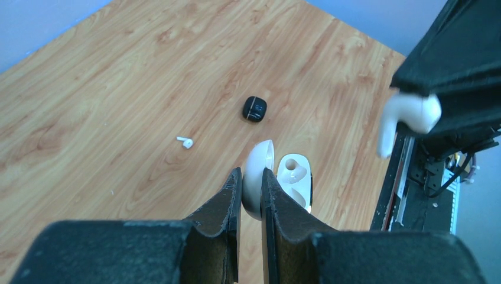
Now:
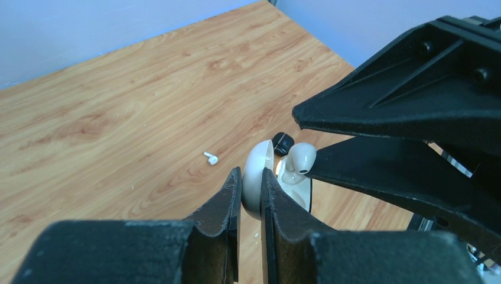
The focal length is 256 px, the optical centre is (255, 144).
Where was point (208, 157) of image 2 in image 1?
[183, 141]
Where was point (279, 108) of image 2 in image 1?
[244, 70]
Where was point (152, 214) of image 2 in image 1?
[140, 214]
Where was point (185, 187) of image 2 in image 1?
[167, 178]
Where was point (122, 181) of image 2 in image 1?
[99, 189]
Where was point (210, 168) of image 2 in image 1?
[187, 152]
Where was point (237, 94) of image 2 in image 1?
[196, 65]
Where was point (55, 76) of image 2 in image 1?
out of view
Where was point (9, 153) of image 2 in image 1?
out of view
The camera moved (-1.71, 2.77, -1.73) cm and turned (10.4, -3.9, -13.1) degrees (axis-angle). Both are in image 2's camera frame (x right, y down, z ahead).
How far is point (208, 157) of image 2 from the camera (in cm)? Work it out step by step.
Match in image 1: (183, 141)
Lens distortion: small
Without the rotation = (183, 141) rotated by (-10.4, 3.9, 13.1) degrees = (198, 173)
Disparity in y = 173 − 157 = 16 px
Pixels from centre = 173 − 144 = 29 px
Depth = (focal length × move down − pixels from centre × move ahead) / disparity = (256 × 2.77 − 29 × (-1.73)) / 16 = (709.12 − (-50.17)) / 16 = 759.29 / 16 = 47.5 cm
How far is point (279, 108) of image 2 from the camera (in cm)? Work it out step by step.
Match in image 1: (244, 70)
Lens distortion: small
Without the rotation = (244, 70) rotated by (-10.4, 3.9, 13.1) degrees = (273, 119)
Disparity in y = 119 − 108 = 11 px
Pixels from centre = 119 − 144 = -25 px
Depth = (focal length × move down − pixels from centre × move ahead) / disparity = (256 × 2.77 − (-25) × (-1.73)) / 11 = (709.12 − 43.25) / 11 = 665.87 / 11 = 60.5 cm
